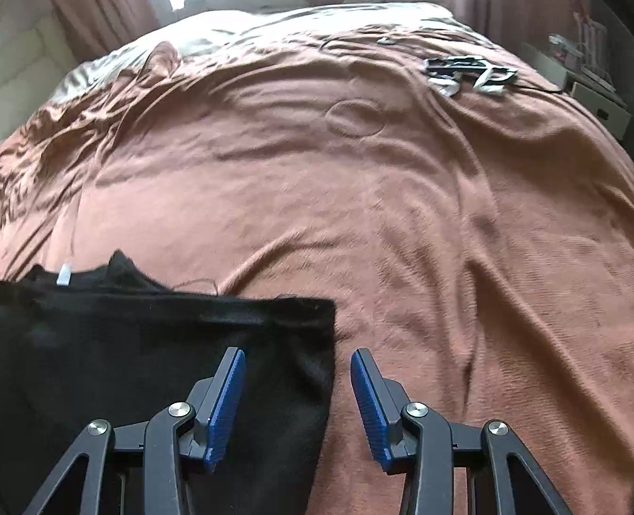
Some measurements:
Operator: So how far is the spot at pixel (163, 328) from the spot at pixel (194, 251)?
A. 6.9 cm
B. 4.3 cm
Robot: A.
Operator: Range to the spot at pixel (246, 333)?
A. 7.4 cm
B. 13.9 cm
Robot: B.
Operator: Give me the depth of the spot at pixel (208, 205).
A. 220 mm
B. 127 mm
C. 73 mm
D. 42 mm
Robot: A.
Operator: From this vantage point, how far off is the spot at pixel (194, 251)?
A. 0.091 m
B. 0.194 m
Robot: B.
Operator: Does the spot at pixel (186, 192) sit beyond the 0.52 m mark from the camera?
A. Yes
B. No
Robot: B.
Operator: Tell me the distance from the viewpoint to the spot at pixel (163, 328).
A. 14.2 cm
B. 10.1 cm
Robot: A.
